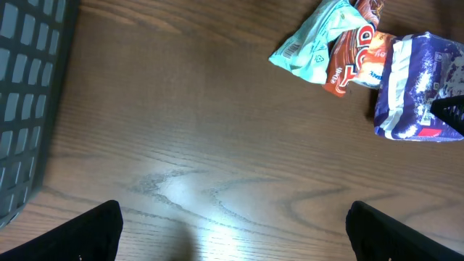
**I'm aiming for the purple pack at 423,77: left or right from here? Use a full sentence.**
Compared with the jaws, the purple pack at 423,77 is off to the right.

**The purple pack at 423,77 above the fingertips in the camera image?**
Yes.

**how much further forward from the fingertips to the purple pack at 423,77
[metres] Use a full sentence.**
Counting only the direction the gripper points, the purple pack at 423,77 is ahead of the jaw tips by 0.231 m.

